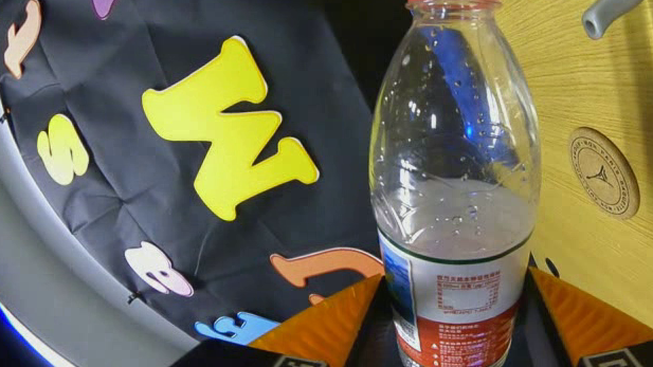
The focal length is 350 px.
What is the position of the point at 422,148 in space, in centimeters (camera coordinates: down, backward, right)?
(-1.1, -9.1, 2.7)

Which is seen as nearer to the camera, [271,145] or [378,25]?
[378,25]

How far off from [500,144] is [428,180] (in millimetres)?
24

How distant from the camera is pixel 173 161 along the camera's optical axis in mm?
741

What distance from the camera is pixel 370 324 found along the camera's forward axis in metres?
0.110

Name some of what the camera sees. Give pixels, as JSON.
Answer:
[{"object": "clear water bottle", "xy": [455, 109]}, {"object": "round coaster", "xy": [604, 172]}]

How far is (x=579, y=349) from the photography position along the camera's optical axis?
64mm

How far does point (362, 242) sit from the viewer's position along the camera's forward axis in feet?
2.416

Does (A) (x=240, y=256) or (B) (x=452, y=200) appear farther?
(A) (x=240, y=256)

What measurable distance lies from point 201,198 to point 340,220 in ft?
1.106

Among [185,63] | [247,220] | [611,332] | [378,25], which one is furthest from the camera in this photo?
[247,220]

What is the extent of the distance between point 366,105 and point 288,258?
0.466 metres

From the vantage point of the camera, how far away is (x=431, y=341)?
0.382 ft

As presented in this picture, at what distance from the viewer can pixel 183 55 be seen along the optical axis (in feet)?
2.122

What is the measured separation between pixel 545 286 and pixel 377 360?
72 millimetres

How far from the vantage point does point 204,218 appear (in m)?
0.807

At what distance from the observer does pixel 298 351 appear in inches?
3.66

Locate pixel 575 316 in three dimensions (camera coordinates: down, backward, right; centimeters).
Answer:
(5.5, -8.0, 7.4)
